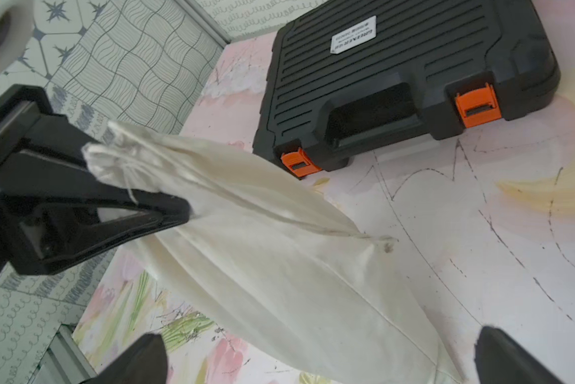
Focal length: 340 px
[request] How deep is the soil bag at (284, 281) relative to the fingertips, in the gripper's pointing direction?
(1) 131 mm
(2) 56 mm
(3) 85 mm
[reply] (3)
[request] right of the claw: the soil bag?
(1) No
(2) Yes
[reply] (1)
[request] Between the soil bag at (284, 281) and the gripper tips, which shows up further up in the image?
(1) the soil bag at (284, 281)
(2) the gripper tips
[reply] (1)
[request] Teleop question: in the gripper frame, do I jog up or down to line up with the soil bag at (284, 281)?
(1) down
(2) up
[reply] (1)
